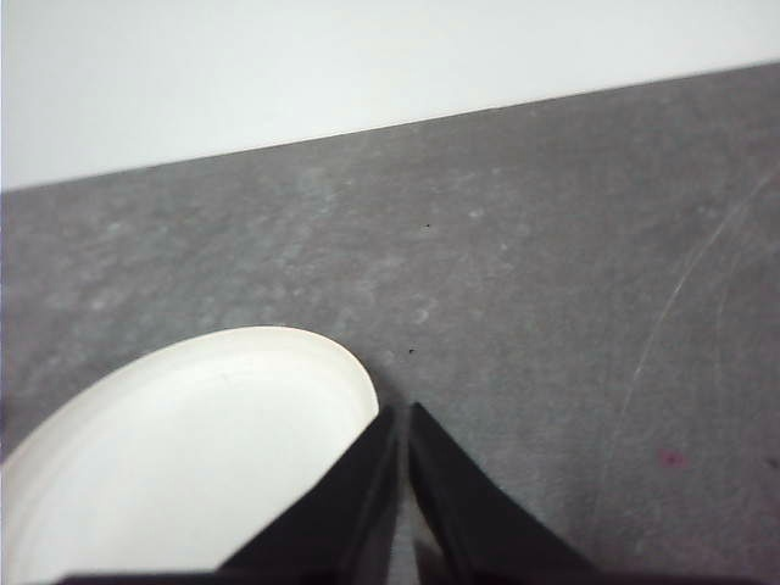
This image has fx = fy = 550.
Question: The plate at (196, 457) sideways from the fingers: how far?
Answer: 11.0 cm left.

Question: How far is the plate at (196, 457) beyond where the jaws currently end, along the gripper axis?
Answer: 14.0 cm.

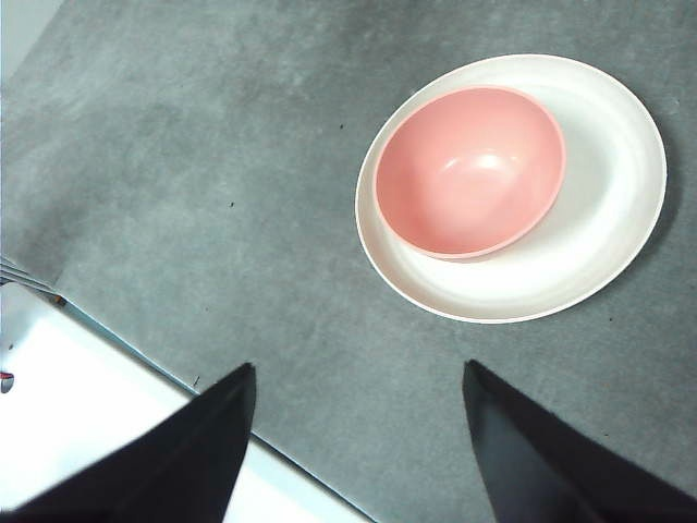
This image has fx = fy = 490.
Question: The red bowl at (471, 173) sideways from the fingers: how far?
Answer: 8.6 cm right.

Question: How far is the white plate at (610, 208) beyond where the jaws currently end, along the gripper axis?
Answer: 20.8 cm.

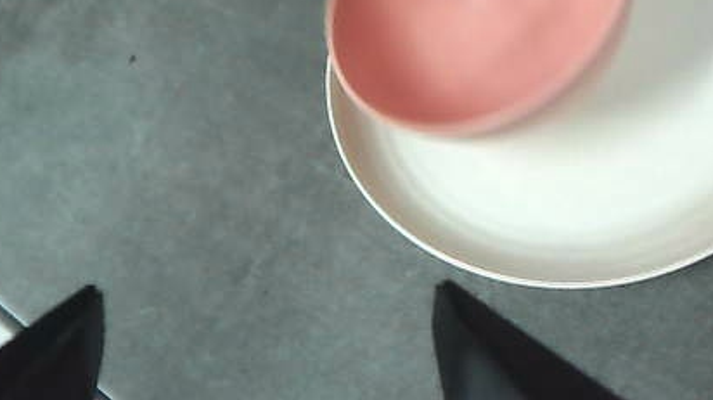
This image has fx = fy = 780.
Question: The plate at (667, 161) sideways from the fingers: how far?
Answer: 16.0 cm right.

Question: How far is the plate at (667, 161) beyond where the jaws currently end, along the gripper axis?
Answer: 18.2 cm.

